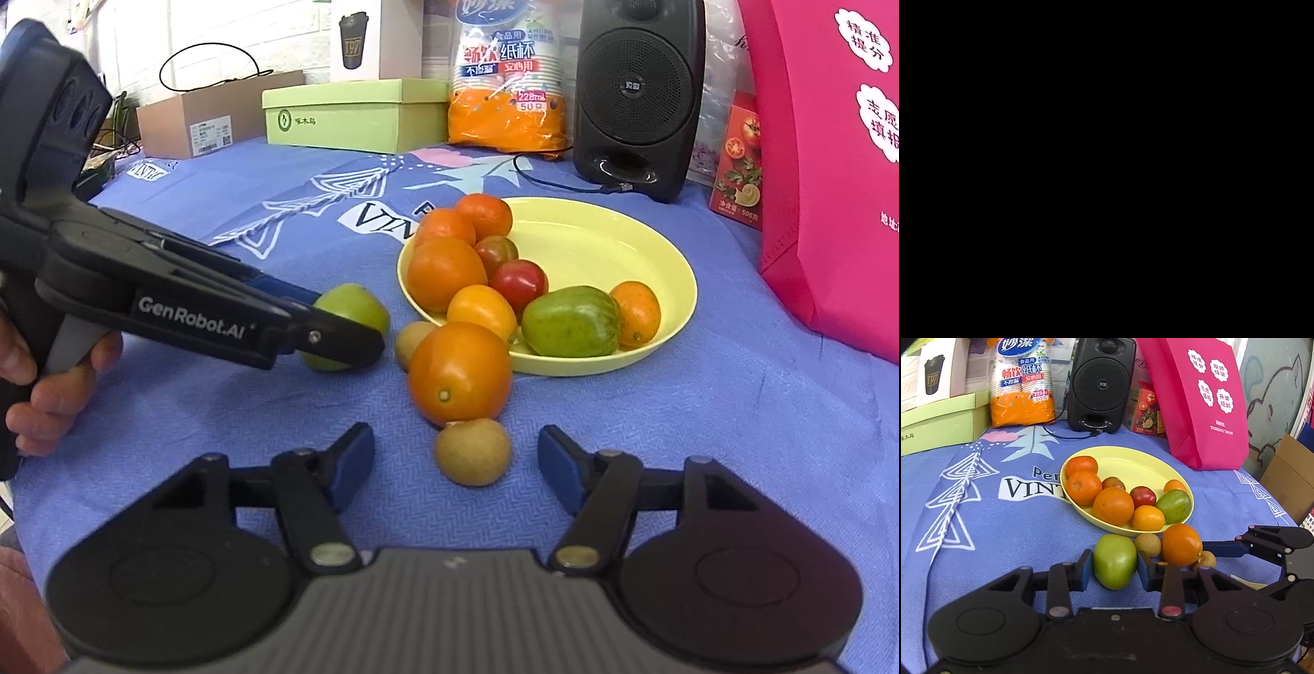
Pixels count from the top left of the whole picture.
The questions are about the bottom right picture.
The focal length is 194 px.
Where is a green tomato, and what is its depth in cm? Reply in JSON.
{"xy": [1115, 561], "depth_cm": 13.2}
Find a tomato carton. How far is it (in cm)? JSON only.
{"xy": [1145, 411], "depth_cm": 40.4}
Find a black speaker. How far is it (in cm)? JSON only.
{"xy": [1101, 383], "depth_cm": 32.2}
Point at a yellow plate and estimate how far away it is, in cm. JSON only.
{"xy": [1141, 464], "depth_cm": 31.9}
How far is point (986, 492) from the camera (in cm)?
18.9
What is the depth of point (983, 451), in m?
0.255
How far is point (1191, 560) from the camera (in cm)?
16.2
